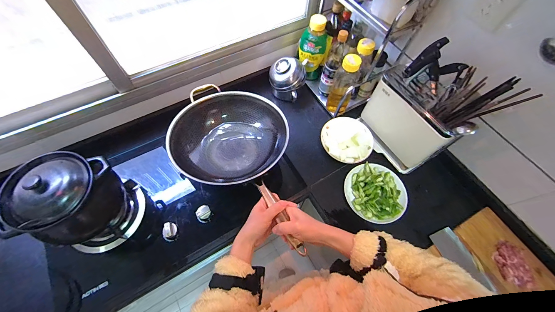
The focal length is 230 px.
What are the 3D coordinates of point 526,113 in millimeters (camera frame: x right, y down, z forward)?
(643, -109, 605)

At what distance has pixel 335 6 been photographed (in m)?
0.785

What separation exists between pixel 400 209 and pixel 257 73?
2.443 ft

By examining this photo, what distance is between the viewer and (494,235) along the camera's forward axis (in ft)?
2.339

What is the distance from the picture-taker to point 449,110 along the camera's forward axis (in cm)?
60.4

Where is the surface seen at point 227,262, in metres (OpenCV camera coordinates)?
(-0.092, 0.197, 0.433)

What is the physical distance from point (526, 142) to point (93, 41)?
1153 mm

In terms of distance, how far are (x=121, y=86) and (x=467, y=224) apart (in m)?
1.139

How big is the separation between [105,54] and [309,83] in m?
0.692

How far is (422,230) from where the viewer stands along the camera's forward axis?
0.710m

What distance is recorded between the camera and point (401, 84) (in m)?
0.681

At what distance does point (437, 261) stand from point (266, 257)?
3.503 feet

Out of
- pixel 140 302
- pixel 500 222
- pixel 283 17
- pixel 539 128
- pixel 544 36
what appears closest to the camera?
pixel 544 36

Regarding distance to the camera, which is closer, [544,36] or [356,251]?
[356,251]

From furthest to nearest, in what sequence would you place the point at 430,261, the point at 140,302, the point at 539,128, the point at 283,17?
the point at 140,302
the point at 283,17
the point at 539,128
the point at 430,261

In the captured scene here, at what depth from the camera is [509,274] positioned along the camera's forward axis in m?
0.647

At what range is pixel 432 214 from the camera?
740 millimetres

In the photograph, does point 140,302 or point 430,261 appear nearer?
point 430,261

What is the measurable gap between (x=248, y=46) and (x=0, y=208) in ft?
2.805

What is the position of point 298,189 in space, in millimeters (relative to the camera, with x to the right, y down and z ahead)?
(70, 110, 782)

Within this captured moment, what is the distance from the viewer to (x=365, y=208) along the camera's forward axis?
2.404 ft

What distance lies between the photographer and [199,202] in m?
0.741

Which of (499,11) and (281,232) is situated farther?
(499,11)
